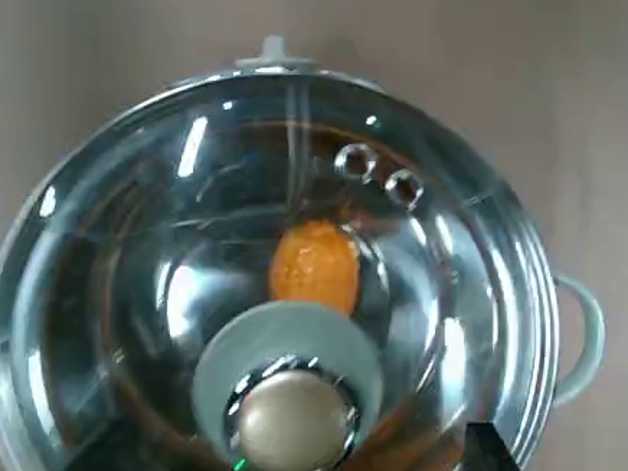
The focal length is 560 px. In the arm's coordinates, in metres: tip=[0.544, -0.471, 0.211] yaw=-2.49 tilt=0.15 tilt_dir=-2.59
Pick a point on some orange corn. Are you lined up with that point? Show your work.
Orange corn: pixel (313, 265)
Spot straight below the gripper: (301, 417)
Gap right in the picture ≈ 0.016 m
Gap up in the picture ≈ 0.024 m
Picture right, in the arm's axes = (cos(yaw), sin(yaw)) = (cos(-2.49), sin(-2.49)) = (-0.795, -0.606)
Picture up, in the arm's axes = (-sin(yaw), cos(yaw)) = (0.606, -0.795)
Move = gap right * picture right + gap up * picture up = 0.016 * (-0.795, -0.606) + 0.024 * (0.606, -0.795) = (0.002, -0.029) m
Target = tip + move = (0.544, -0.471) + (0.002, -0.029) = (0.546, -0.500) m
Distance to move = sqrt(0.002^2 + (-0.029)^2) = 0.029 m
Lined up (within 0.02 m)? 0.029 >= 0.02, so no
